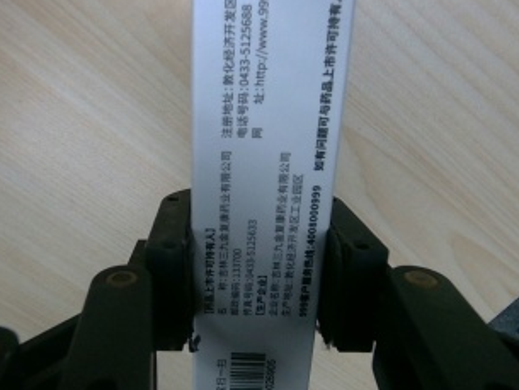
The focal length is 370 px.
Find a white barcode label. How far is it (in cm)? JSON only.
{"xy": [269, 36], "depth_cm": 7.0}
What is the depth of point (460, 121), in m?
0.176
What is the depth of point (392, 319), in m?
0.068
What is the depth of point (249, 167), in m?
0.079
